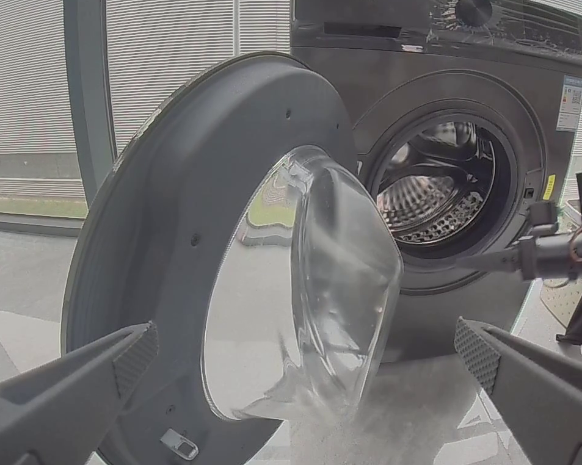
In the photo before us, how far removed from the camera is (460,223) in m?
0.653

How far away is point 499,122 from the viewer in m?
0.469

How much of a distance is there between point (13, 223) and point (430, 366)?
5.855 ft

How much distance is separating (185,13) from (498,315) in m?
1.313

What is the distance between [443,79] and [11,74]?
159.2cm

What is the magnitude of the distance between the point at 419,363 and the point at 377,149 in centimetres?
57.2

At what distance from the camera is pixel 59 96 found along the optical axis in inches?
40.34

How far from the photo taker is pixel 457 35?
389 mm

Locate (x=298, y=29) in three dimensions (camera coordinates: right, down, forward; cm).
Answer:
(1.0, -29.1, 39.8)

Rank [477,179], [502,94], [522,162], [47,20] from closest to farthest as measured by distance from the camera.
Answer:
[502,94] < [522,162] < [477,179] < [47,20]

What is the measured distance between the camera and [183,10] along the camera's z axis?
0.888 m

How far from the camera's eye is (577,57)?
392 millimetres

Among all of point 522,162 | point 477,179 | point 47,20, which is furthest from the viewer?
point 47,20

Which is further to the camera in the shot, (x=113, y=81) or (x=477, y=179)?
(x=113, y=81)

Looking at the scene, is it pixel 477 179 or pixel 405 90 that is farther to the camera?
pixel 477 179

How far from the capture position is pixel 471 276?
632mm

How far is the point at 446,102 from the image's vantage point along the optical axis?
453 mm

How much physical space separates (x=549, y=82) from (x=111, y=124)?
53.04 inches

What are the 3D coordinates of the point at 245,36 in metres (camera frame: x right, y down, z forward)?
(-0.161, -0.653, 0.929)

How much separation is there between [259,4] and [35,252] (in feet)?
4.331

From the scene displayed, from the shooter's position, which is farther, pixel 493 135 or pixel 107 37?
pixel 107 37

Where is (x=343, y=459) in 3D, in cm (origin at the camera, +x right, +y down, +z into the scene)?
(9.8, 45.2, 56.9)

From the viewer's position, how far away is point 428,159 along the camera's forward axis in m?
0.548
